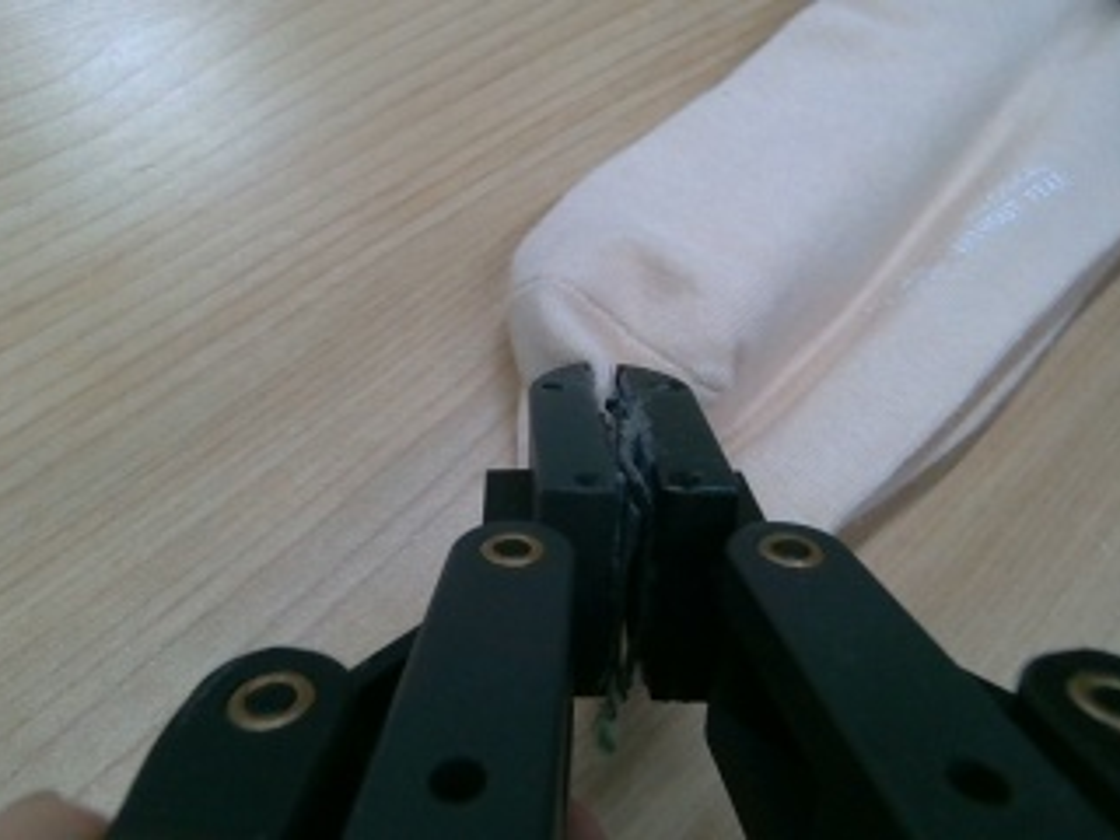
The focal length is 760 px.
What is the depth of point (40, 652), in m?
0.099
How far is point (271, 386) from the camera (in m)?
0.120
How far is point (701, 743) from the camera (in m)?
0.099
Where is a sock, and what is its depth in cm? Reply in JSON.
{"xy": [834, 253], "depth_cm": 11.5}
